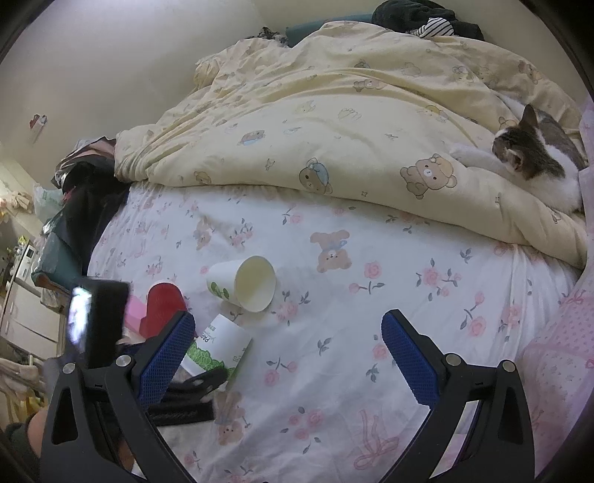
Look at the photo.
* **the spot at pixel (234, 383) depth value:** 25.3 cm.
* **the spot at pixel (124, 98) distance from the spot at pixel (122, 116):** 13.1 cm.
* **depth of the spot at pixel (220, 140):** 44.4 cm.
* **the spot at pixel (124, 98) depth value:** 94.8 cm.
* **the spot at pixel (397, 239) depth:** 26.1 cm.
* **3D distance between the spot at pixel (393, 422) and the spot at pixel (234, 383):** 19.7 cm.
